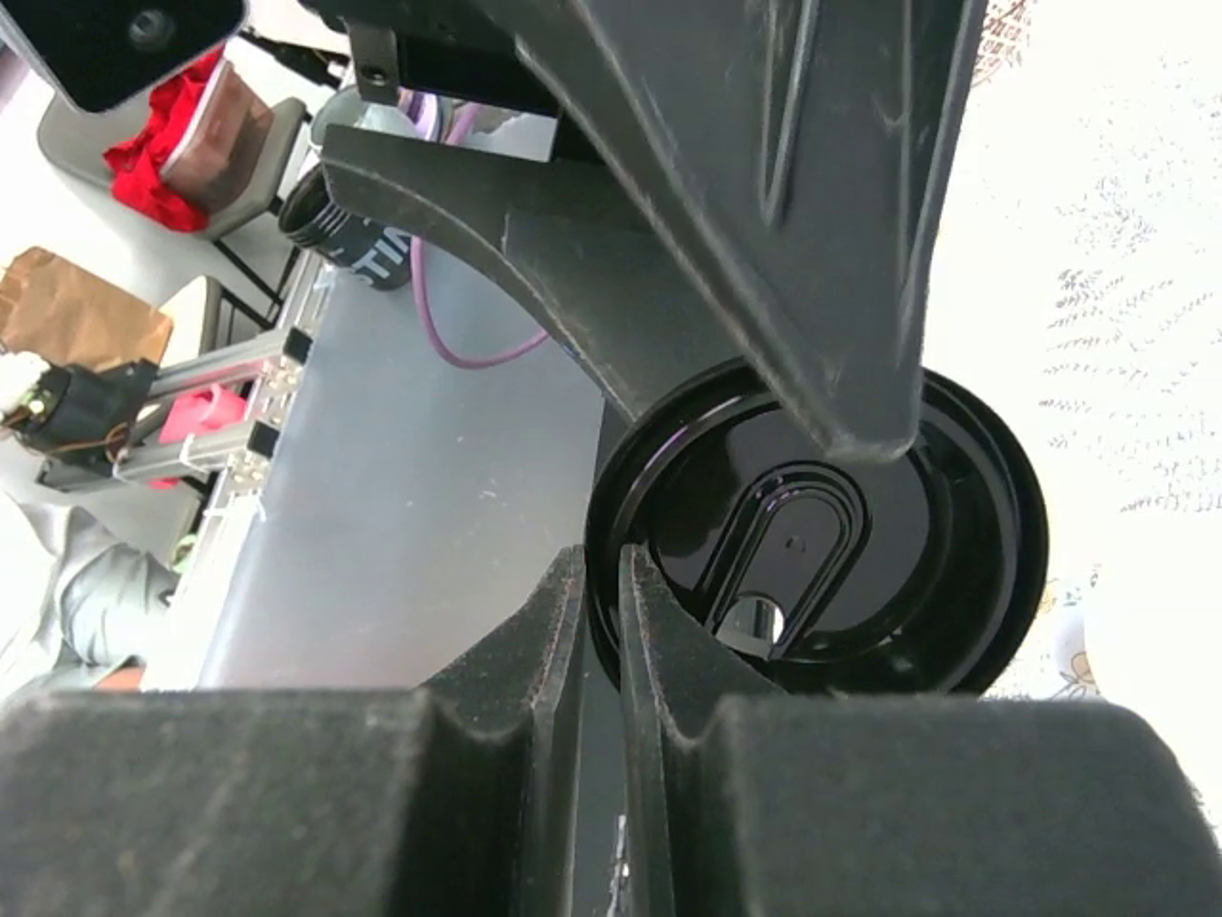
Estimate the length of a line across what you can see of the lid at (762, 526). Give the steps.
True size ≈ 9.7 cm
Edges: (589, 517), (1047, 541)
Size in the image = √((1047 - 589)² + (541 - 517)²) = 459 px
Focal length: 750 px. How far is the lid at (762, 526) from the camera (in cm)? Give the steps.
Depth = focal length · true size / size in the image = 750 · 9.7 / 459 = 15.8 cm
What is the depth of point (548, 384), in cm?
56.1
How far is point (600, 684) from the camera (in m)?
0.431
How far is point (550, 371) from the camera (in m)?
0.566
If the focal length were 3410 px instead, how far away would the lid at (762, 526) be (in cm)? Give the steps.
Depth = focal length · true size / size in the image = 3410 · 9.7 / 459 = 72.1 cm
